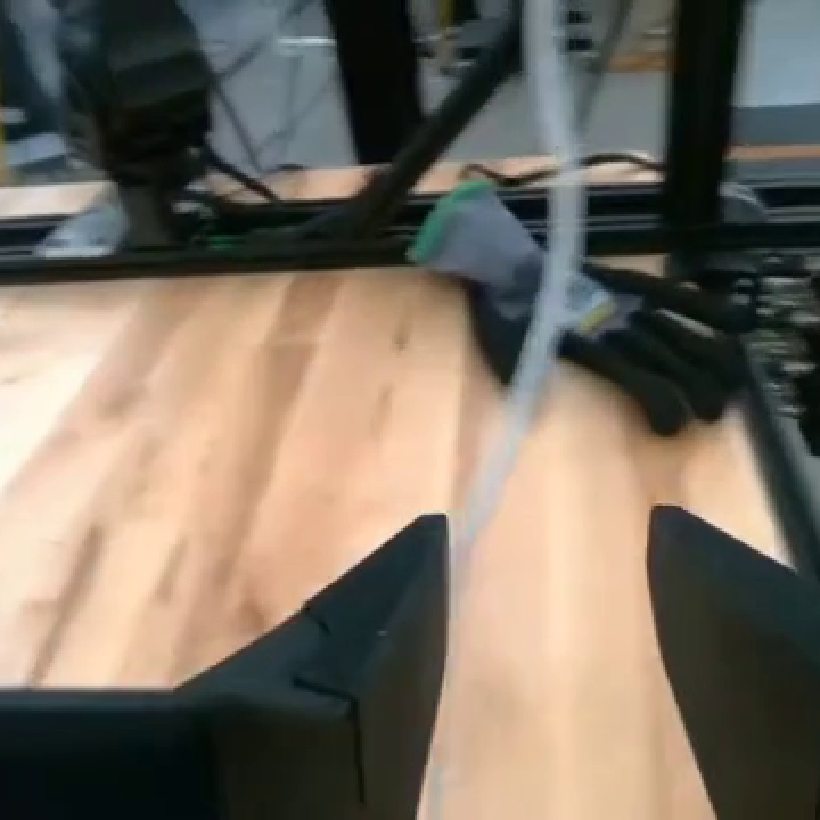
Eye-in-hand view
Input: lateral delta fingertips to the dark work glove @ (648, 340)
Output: Right: 2.8 inches
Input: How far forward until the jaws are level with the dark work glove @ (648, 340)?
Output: 10.9 inches
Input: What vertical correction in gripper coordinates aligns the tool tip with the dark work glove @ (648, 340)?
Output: Down: 1.5 inches
